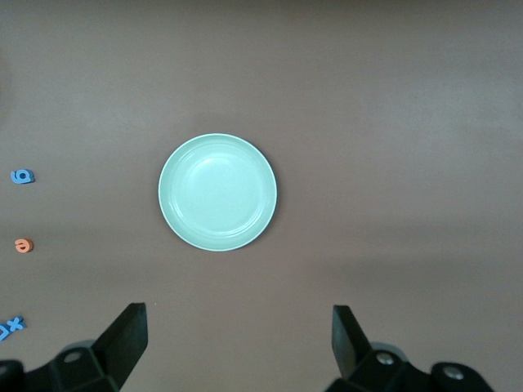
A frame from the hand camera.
Input: Give a pixel on a green plate, and its distance along the optical axis in m.
Output: (218, 192), 0.55 metres
